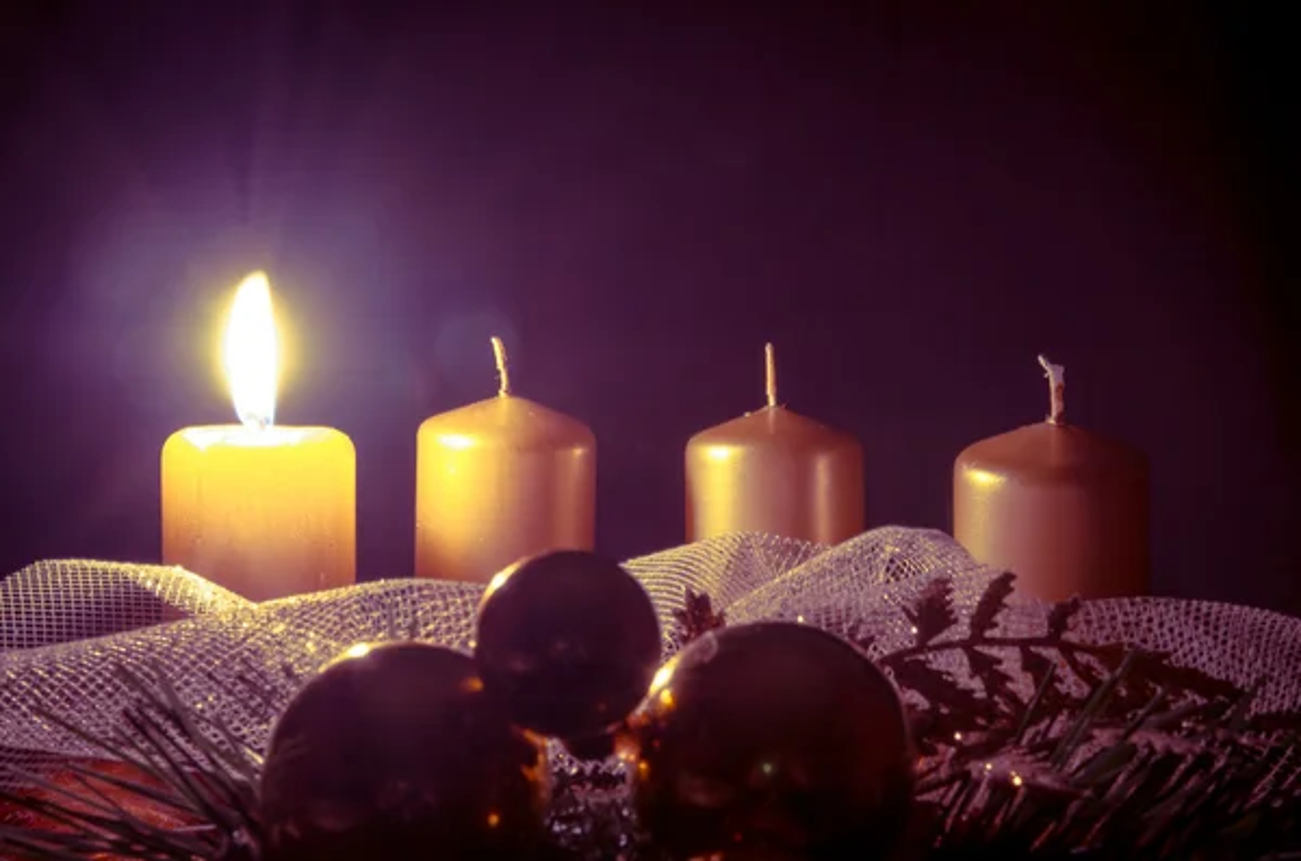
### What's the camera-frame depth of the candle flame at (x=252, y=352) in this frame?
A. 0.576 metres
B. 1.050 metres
A.

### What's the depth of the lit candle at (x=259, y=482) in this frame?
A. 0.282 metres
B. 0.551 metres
B.

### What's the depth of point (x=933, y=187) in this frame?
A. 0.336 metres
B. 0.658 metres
B.

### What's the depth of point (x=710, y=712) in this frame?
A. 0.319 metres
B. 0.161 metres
A.

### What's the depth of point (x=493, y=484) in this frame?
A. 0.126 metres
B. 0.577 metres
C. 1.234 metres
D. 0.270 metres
B.

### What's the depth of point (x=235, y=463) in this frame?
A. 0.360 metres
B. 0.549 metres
B.

